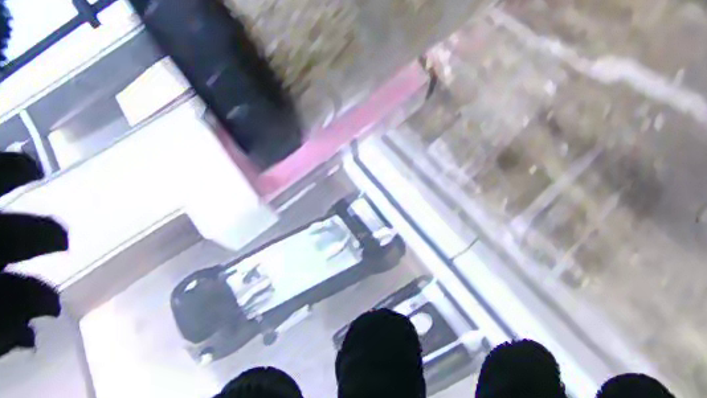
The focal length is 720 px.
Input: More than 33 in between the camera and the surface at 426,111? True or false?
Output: False.
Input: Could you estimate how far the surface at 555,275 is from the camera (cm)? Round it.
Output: ~38 cm.
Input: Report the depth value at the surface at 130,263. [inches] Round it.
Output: ~31 in.
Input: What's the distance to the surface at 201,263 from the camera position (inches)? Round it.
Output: ~30 in.
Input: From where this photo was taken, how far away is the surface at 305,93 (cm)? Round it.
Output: ~15 cm.
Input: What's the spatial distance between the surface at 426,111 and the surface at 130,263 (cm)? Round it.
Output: ~51 cm.
